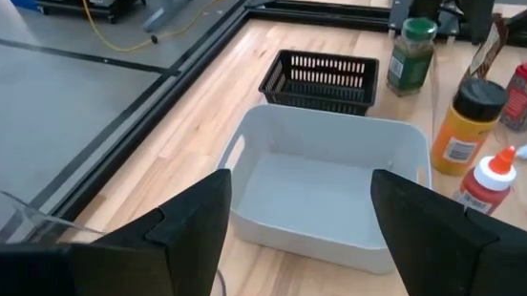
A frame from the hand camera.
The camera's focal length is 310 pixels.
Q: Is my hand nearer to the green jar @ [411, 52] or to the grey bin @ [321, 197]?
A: the grey bin
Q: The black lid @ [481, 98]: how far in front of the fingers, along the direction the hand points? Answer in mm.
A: about 195 mm
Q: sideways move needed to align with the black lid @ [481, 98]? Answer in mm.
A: 190 mm to the right
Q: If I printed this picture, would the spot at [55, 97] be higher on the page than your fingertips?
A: yes
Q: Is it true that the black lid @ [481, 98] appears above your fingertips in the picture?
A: yes
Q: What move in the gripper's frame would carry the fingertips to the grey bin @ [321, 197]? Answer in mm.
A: 42 mm to the right, 139 mm down and 216 mm forward
